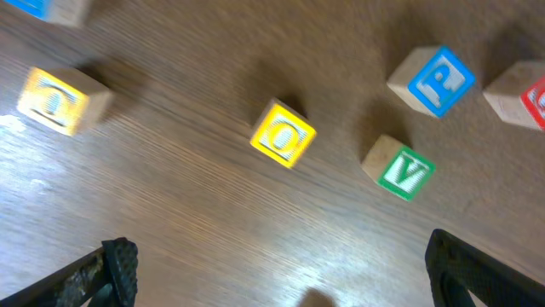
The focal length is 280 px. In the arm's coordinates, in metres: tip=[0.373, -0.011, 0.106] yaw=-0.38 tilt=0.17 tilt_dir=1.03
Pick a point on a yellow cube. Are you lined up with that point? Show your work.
Yellow cube: at (65, 101)
Where the gripper would land: (268, 153)
Gap right in the image ≈ -0.121 m
Gap up in the image ≈ 0.041 m
Image right, in the arm's axes = (cos(yaw), sin(yaw)) = (cos(-0.38), sin(-0.38)) = (0.929, -0.371)
Image up, in the arm's axes = (-sin(yaw), cos(yaw)) = (0.371, 0.929)
Move = gap right × image right + gap up × image up = -0.121 × (0.929, -0.371) + 0.041 × (0.371, 0.929) = (-0.097, 0.083) m
New position = tip + move = (0.373, -0.011) + (-0.097, 0.083) = (0.276, 0.072) m
Length of the move = √((-0.097)² + 0.083²) = 0.128 m
Lined up (within 0.02 m)? 0.128 ≥ 0.02, so no
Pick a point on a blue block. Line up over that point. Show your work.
Blue block: at (444, 80)
Where the gripper would land: (268, 153)
Gap right in the image ≈ 0.104 m
Gap up in the image ≈ 0.055 m
Image right, in the arm's axes = (cos(yaw), sin(yaw)) = (cos(-0.38), sin(-0.38)) = (0.929, -0.371)
Image up, in the arm's axes = (-sin(yaw), cos(yaw)) = (0.371, 0.929)
Move = gap right × image right + gap up × image up = 0.104 × (0.929, -0.371) + 0.055 × (0.371, 0.929) = (0.117, 0.013) m
New position = tip + move = (0.373, -0.011) + (0.117, 0.013) = (0.490, 0.002) m
Length of the move = √(0.117² + 0.013²) = 0.118 m
Lined up before moving (within 0.02 m)? 0.118 ≥ 0.02, so no
